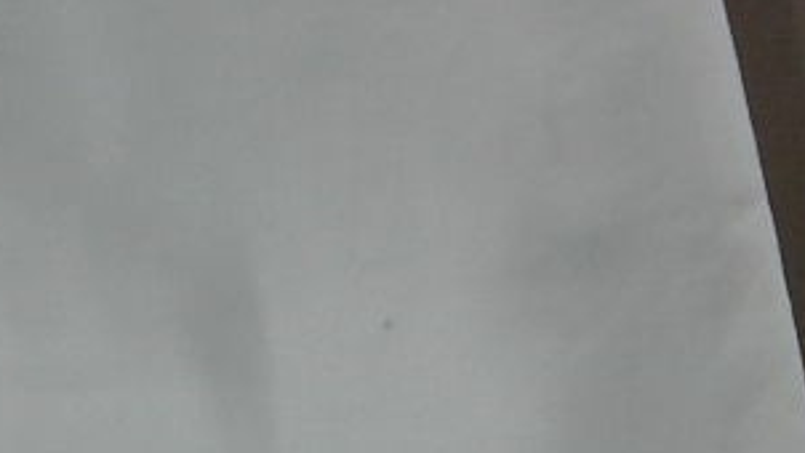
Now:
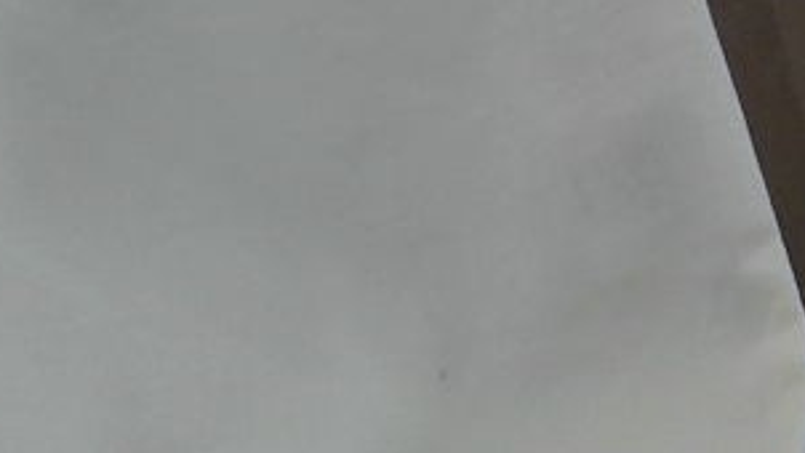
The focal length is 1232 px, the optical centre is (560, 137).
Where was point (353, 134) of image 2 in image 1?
[309, 54]
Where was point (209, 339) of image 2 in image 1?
[134, 266]
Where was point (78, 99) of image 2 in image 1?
out of view
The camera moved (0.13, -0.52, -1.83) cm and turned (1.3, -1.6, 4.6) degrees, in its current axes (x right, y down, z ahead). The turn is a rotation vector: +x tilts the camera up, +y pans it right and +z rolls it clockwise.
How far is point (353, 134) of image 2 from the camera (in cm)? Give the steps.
Match in image 1: (309, 54)
Lens distortion: small
Without the rotation = (309, 54) rotated by (-1.3, 1.6, -4.6) degrees = (340, 101)
Parallax in y = 101 - 134 = -33 px
Pixels from centre = 101 - 137 = -36 px
Depth = (focal length * move down - pixels from centre * move ahead) / parallax = (1232 * (-0.52) - (-36) * (-1.83)) / (-33) = (-640.64 - 65.88) / (-33) = -706.52 / (-33) = 21.4 cm
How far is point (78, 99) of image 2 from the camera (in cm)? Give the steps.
Match in image 1: out of view, so can't triangulate
Estimated depth ≈ 22.7 cm
